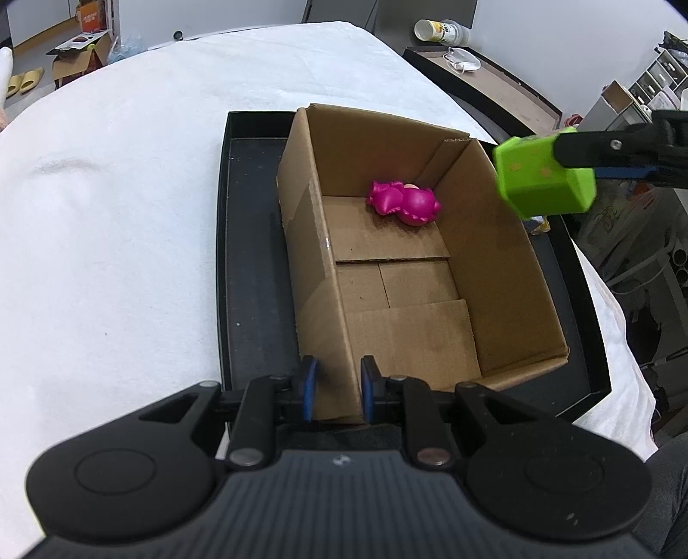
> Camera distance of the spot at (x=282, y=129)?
31.2 centimetres.
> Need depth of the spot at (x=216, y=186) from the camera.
28.0 centimetres.
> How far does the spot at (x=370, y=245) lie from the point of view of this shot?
27.9 centimetres.
